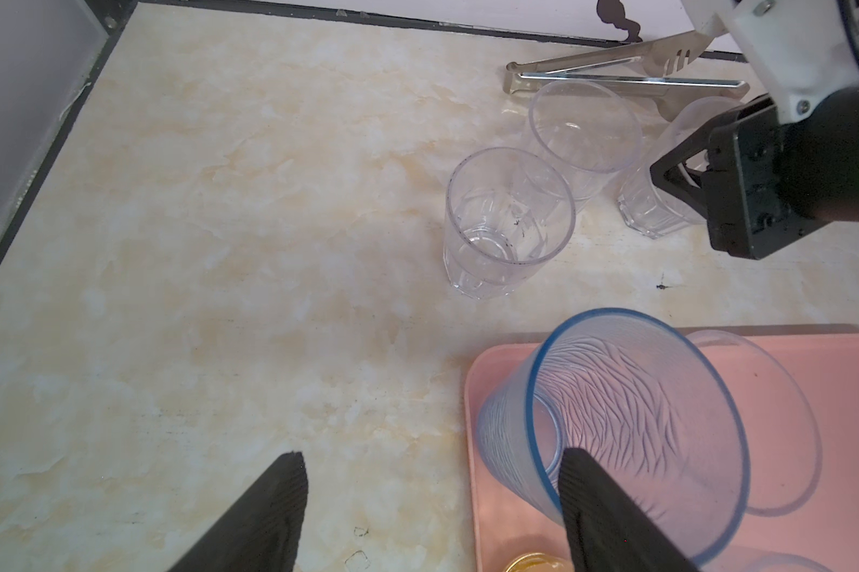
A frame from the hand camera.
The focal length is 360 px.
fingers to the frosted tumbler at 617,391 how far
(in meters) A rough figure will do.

I estimate 0.14 m.

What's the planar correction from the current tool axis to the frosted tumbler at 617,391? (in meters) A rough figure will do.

Go 0.10 m to the right and 0.06 m down.

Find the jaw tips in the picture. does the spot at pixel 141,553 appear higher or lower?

In the picture, the spot at pixel 141,553 appears lower than the jaw tips.

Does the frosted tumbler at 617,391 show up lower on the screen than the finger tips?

No.

